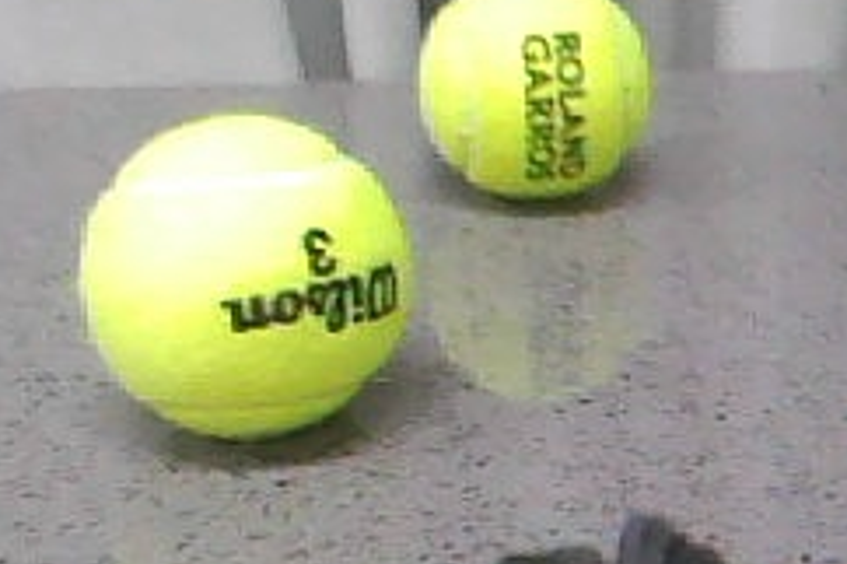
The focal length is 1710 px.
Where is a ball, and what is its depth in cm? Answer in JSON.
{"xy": [246, 267], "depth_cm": 33.4}
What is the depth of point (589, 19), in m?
0.483
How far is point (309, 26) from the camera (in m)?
0.639
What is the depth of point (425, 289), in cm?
45.1
